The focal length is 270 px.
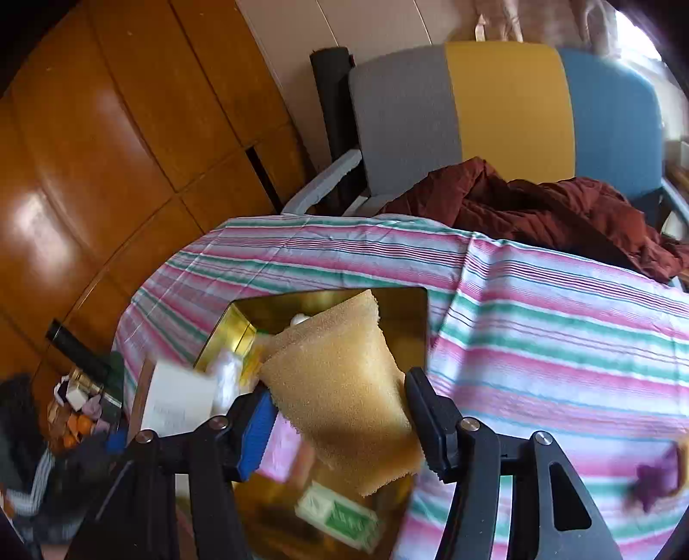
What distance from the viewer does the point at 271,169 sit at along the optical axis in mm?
1122

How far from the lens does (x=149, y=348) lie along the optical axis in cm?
46.3

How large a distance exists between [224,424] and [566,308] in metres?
0.343

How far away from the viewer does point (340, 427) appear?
9.1 centimetres

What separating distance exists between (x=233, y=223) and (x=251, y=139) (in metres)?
0.592

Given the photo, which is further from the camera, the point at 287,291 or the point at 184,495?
the point at 287,291

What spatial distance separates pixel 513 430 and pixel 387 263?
0.275 metres

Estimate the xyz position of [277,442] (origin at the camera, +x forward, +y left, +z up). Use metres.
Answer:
(0.212, 0.059, -0.128)

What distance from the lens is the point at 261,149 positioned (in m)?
1.053

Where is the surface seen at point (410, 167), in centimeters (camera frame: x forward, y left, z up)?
(82.1, -23.4, 46.8)

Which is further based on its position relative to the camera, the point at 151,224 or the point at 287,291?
the point at 151,224

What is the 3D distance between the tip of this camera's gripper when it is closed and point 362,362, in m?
0.045

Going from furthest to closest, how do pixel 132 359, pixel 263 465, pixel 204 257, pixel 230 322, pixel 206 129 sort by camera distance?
pixel 206 129 > pixel 204 257 > pixel 132 359 > pixel 230 322 > pixel 263 465

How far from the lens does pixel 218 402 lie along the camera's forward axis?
0.257 m

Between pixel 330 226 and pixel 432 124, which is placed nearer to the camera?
pixel 330 226

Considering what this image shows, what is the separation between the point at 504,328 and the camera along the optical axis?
0.249 metres

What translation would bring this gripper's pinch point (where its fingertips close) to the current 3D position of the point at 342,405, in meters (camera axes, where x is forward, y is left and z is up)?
(-0.039, 0.001, -0.001)

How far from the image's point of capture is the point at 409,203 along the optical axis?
0.503 metres

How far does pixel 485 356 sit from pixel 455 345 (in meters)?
0.036

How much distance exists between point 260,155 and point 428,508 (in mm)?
1317

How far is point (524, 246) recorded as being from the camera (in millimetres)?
320

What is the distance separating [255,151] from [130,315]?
2.878ft

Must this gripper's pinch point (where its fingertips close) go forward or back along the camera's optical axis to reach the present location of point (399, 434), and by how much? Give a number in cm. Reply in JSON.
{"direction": "back", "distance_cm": 4.1}

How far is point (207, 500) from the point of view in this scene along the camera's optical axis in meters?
0.042

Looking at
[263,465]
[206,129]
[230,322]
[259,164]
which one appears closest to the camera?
[263,465]

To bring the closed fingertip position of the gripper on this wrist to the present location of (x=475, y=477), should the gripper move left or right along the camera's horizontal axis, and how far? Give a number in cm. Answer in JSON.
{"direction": "right", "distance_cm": 3.2}

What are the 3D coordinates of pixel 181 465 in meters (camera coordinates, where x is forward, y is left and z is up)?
(0.057, 0.049, -0.050)
